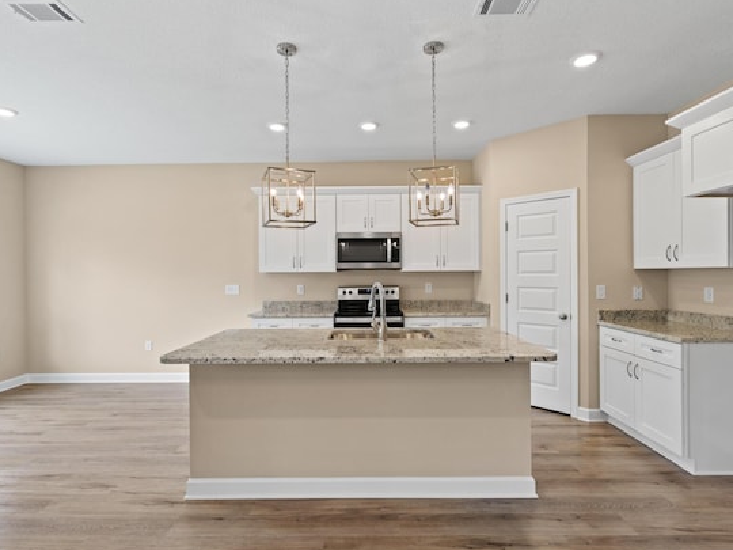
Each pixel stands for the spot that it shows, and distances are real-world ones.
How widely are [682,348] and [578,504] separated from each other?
126cm

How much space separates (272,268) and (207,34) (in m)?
2.85

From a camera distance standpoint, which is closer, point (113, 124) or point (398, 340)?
point (398, 340)

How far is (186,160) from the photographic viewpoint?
5.25 metres

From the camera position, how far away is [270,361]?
225 cm

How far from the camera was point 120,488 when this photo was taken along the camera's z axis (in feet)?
9.00

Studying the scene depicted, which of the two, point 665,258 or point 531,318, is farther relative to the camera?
point 531,318

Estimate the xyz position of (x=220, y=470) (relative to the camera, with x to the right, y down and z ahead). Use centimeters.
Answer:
(-89, 119, 263)

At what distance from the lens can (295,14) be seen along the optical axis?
2.33 metres

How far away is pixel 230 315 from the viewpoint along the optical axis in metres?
5.42

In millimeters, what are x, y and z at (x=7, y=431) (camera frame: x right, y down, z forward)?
(-3131, 1361, 3752)

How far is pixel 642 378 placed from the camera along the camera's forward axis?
10.8 ft

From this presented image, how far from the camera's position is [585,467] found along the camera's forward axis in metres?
2.98

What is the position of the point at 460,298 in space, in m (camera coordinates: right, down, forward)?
(1.16, 0.28, 5.32)

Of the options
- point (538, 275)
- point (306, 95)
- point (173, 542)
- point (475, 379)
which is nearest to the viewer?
point (173, 542)

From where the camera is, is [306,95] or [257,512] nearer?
[257,512]

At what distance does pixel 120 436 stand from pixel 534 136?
465cm

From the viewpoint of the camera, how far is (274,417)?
2.62 metres

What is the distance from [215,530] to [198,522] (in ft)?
0.45

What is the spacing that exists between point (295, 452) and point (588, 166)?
3.45 metres

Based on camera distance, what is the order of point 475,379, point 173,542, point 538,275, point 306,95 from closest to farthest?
point 173,542
point 475,379
point 306,95
point 538,275

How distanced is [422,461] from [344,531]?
61cm

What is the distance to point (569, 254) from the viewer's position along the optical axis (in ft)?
13.3
